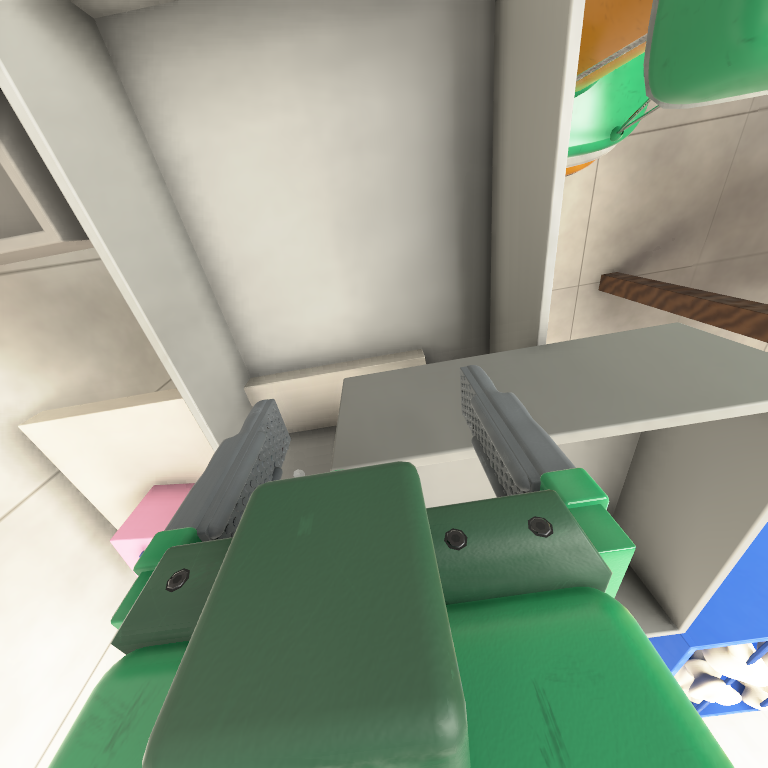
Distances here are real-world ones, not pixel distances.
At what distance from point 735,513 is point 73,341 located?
3.156 feet

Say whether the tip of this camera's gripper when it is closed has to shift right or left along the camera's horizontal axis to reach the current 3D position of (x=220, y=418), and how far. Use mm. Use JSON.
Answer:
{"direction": "left", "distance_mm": 188}

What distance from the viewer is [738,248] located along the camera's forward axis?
1.117 metres

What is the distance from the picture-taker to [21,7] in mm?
205

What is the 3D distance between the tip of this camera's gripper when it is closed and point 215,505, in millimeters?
83

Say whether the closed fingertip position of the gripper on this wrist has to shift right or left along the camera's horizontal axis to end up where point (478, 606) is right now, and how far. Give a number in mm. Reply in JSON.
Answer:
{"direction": "right", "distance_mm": 24}

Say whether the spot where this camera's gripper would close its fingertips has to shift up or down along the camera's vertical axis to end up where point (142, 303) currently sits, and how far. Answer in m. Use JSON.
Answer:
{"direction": "up", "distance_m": 0.083}

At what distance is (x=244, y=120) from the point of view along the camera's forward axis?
304 mm

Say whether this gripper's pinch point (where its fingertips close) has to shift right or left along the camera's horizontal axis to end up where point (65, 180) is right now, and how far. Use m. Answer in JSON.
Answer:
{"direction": "left", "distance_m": 0.226}

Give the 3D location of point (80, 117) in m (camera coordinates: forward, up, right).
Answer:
(0.236, 0.212, -0.241)

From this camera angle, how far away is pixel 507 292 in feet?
1.146

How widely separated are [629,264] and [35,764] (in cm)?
186.4

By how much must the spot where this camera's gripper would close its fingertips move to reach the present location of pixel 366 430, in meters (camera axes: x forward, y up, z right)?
(0.067, -0.024, -0.006)

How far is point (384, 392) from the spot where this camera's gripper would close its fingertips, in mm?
111

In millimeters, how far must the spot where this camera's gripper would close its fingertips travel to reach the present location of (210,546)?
97

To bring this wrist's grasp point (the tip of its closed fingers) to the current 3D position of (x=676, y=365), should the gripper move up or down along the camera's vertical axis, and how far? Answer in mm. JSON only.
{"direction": "up", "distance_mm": 26}

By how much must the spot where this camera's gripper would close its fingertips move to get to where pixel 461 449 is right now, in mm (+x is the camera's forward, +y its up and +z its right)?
(35, -31, 57)

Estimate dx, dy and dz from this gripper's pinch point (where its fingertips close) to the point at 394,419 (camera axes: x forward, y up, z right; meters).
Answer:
(0.073, -0.016, 0.015)

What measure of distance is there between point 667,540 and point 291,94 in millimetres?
628

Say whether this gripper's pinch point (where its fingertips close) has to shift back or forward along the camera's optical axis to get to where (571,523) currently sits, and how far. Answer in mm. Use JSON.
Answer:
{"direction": "back", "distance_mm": 96}
